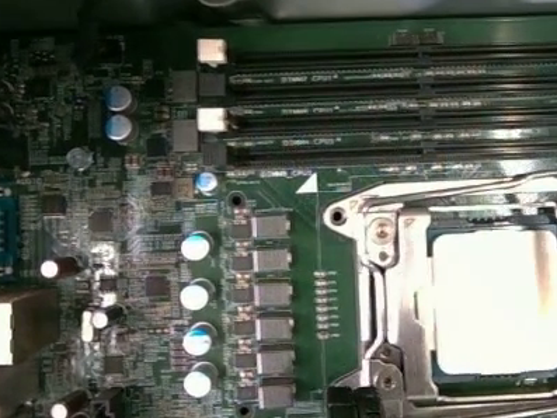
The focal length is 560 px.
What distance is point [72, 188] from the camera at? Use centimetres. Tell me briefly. 18.1 cm or so.
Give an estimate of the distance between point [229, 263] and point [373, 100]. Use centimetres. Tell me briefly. About 6.9 cm.
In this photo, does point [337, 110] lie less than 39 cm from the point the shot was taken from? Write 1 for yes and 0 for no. 1
